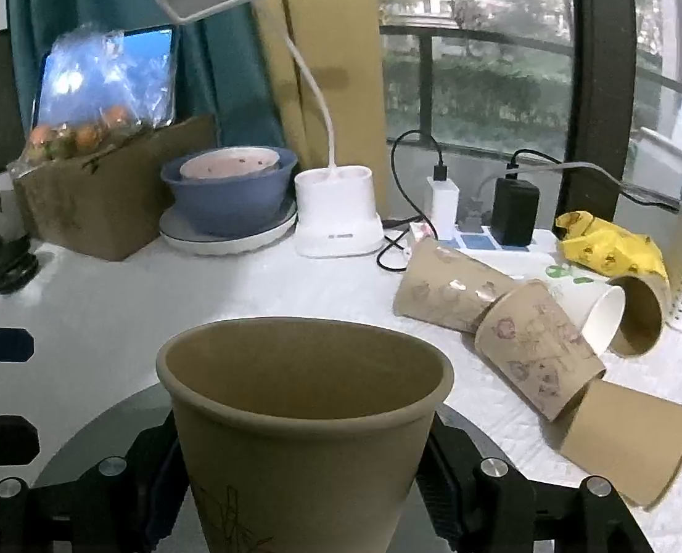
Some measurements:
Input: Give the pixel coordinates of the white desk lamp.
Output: column 338, row 217
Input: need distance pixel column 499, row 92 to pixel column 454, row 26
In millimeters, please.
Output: around 109 mm
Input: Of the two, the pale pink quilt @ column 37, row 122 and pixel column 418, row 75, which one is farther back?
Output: no pale pink quilt visible
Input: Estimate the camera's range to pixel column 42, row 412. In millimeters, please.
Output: around 210 mm
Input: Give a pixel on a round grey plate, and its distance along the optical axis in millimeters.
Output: column 73, row 457, 183 mm
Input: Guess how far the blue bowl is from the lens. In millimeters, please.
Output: around 375 mm
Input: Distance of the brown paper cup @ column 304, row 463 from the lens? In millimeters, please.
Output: around 57 mm
